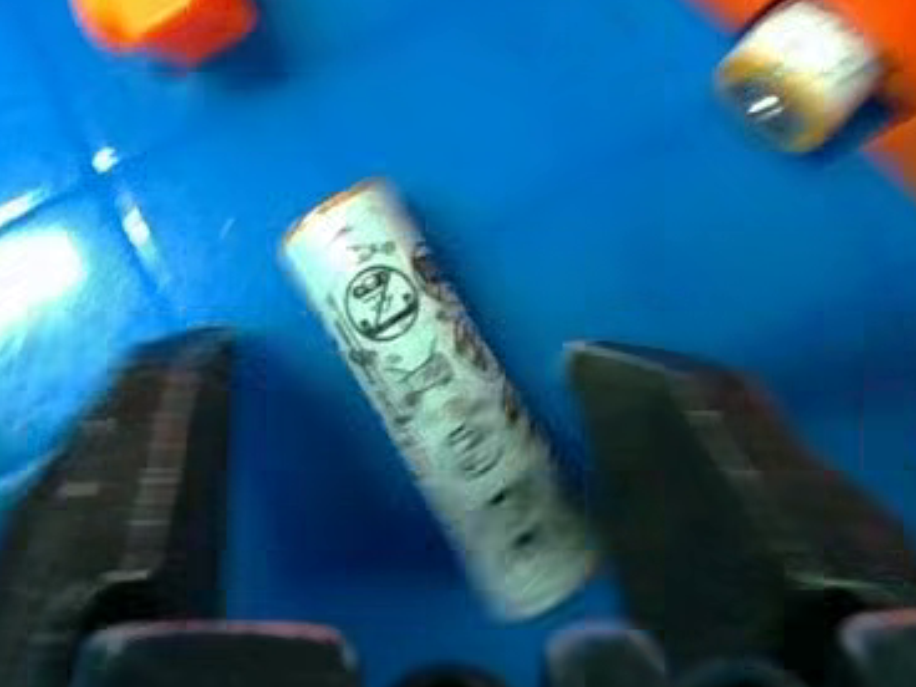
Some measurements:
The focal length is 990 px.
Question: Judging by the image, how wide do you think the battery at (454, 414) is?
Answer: I'd put it at 1.4 centimetres.

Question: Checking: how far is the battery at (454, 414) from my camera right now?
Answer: Estimated at 10.3 centimetres.

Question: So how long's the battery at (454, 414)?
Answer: Around 4.9 centimetres, longest side.

